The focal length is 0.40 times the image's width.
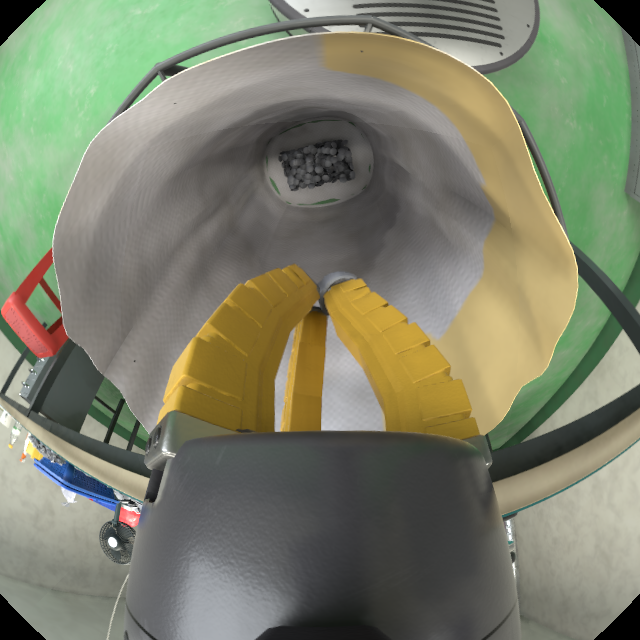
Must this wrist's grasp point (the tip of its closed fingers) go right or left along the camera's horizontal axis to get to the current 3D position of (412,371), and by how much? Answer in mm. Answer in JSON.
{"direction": "right", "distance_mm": 30}

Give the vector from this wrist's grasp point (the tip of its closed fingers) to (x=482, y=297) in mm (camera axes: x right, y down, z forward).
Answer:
(149, -11, 63)

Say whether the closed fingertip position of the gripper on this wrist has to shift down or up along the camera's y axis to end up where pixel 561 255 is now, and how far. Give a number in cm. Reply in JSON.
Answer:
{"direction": "up", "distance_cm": 2.6}

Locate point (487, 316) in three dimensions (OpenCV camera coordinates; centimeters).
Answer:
(14.6, -0.3, 18.8)

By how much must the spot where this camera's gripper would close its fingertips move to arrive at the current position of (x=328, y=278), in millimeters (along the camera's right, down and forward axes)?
(6, -11, -9)

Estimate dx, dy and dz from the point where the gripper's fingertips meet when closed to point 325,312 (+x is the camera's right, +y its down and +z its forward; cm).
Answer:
(0.4, 0.6, -0.2)

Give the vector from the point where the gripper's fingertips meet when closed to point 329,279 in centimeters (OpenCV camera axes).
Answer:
(0.6, -1.0, -1.0)

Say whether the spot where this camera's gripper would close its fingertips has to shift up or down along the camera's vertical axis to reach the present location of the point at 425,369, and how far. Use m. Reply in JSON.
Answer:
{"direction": "down", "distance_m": 0.025}

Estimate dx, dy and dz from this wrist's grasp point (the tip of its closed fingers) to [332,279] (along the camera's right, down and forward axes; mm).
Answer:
(7, -10, -11)

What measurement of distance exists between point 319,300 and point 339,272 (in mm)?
18

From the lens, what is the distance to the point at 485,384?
0.578 feet

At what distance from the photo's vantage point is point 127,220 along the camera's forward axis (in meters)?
0.179

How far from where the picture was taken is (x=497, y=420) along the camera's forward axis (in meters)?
0.156

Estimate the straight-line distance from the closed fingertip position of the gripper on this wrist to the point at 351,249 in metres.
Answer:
0.387

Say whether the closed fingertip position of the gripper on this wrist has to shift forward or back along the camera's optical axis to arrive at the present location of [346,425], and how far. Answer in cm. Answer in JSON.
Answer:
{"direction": "forward", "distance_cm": 11.1}

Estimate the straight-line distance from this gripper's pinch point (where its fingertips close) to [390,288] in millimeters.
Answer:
240

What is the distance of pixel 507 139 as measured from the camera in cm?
7.8

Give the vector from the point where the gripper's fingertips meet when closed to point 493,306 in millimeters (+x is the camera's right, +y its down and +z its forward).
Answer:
(151, -2, 48)

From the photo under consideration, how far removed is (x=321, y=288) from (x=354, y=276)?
0.018m
